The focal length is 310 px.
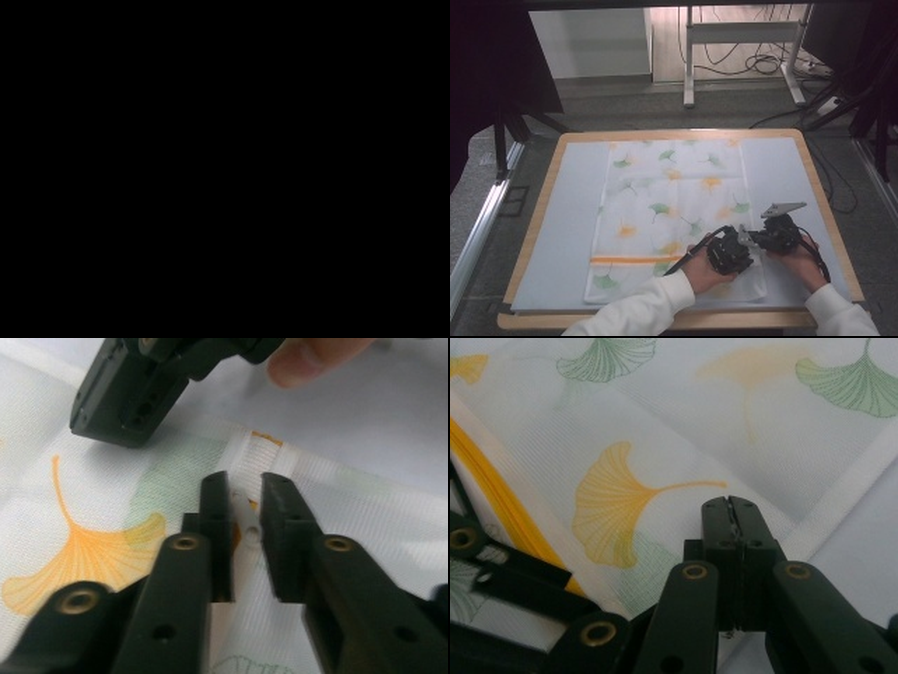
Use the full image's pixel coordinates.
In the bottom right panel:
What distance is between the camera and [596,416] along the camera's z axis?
0.15 m

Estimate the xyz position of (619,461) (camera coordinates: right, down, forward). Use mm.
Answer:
(-23, -19, 135)

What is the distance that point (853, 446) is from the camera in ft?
0.36

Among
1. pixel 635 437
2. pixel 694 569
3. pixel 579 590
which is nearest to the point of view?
pixel 694 569

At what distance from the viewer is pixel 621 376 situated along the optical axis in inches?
6.16

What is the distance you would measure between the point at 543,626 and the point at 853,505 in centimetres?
11.9

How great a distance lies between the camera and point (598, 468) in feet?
0.45

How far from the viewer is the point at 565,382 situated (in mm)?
164

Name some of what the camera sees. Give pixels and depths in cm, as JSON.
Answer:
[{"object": "white hem", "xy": [852, 478], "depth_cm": 10.7}]

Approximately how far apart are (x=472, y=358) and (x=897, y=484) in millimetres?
234

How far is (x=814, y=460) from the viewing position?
113 mm

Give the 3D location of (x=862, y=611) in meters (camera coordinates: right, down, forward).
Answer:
(0.060, 0.033, 0.091)

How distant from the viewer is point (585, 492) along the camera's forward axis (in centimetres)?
13.2

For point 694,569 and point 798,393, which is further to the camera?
point 798,393

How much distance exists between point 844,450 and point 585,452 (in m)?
0.11

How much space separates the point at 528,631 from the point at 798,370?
0.15 metres

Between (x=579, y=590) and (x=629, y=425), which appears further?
(x=629, y=425)

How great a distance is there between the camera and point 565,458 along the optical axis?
14.2 centimetres
